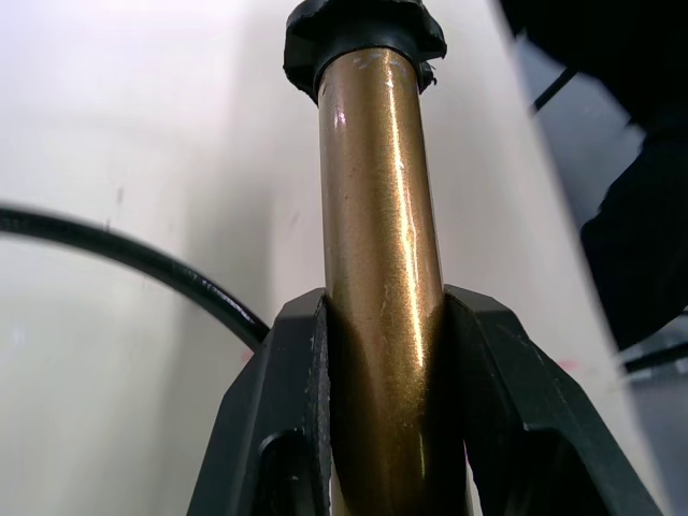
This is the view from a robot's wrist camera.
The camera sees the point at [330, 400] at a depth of 8.1 centimeters.
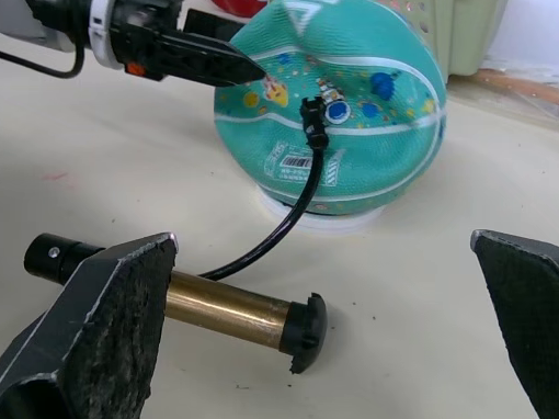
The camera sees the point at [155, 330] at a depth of 8.7 centimeters.
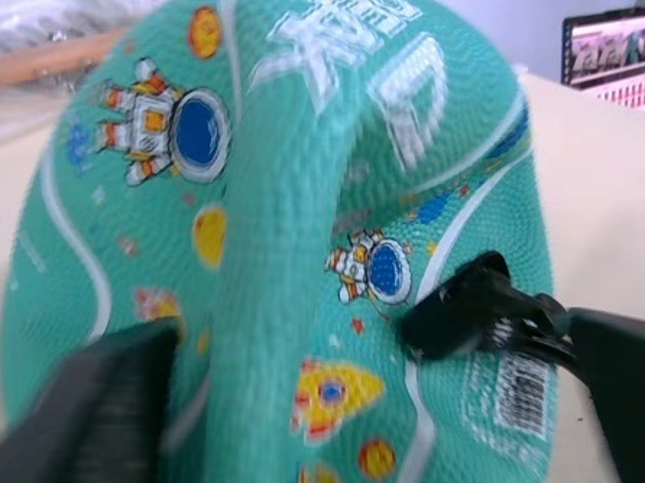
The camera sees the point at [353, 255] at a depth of 13.4 centimeters.
